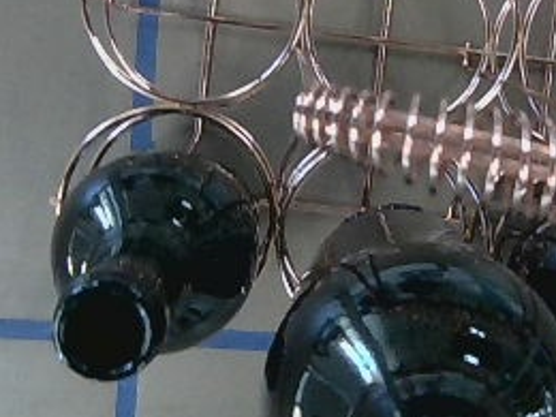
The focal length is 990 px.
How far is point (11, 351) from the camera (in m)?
0.498
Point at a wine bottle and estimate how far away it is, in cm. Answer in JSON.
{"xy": [155, 234], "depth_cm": 30.4}
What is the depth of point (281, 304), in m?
0.510
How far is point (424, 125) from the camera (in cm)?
18.6
